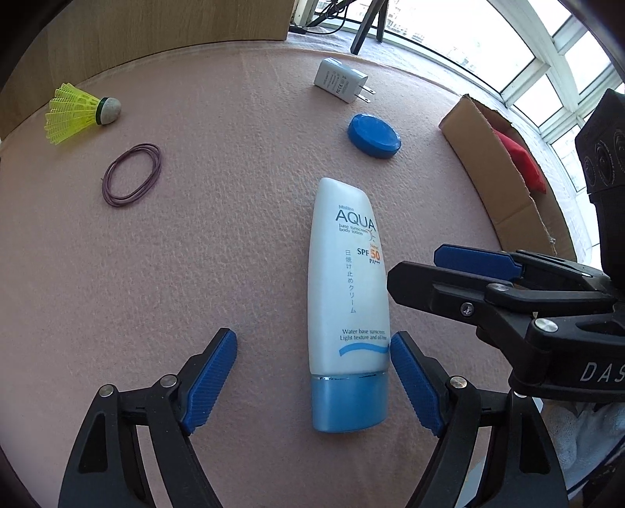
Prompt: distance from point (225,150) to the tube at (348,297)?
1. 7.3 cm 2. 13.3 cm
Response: 2

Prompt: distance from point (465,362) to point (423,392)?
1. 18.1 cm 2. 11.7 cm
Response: 2

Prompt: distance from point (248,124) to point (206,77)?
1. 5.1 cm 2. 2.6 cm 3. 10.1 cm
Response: 3

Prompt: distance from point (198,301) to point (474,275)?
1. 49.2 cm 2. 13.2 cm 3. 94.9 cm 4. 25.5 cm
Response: 2

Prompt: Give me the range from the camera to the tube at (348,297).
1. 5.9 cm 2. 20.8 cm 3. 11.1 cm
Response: 3

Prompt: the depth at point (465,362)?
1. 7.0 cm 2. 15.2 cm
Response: 2

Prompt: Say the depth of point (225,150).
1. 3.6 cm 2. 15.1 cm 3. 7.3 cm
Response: 2

